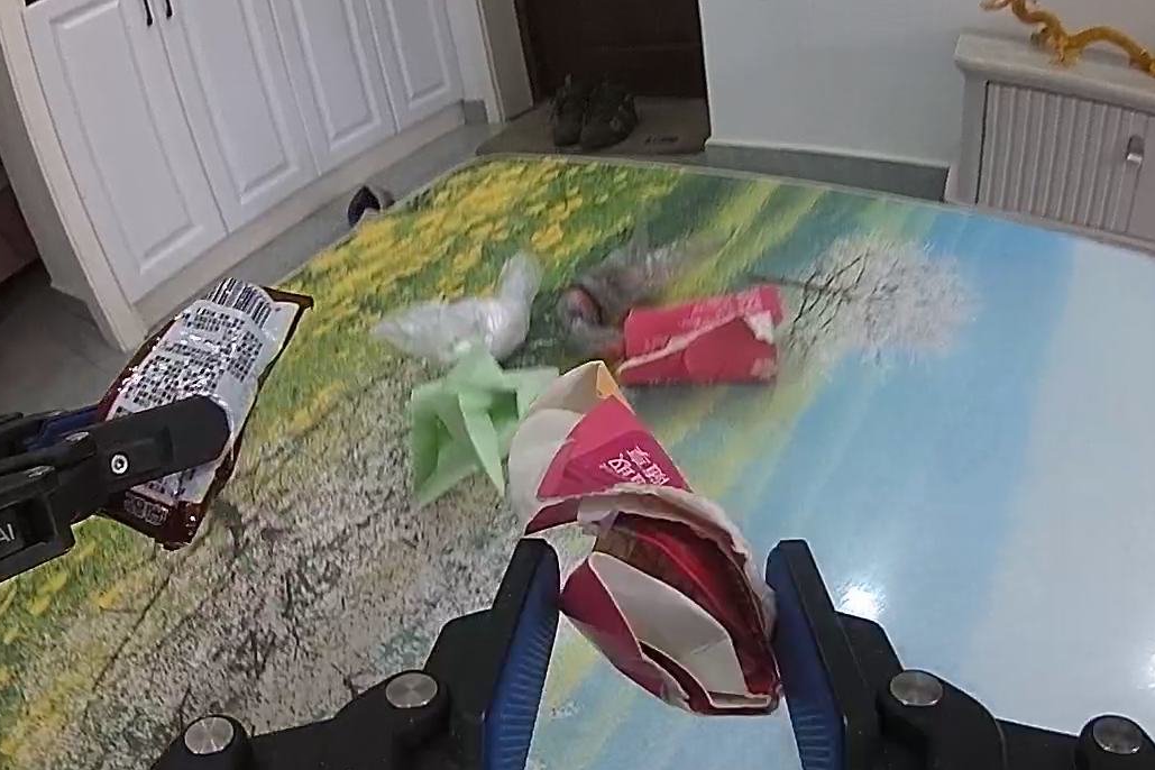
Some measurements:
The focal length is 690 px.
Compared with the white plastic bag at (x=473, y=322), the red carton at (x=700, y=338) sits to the right in the photo.
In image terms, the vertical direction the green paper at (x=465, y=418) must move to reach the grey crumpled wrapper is up.
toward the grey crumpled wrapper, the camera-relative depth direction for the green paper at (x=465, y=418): farther
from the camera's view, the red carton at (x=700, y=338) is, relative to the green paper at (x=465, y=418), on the right.
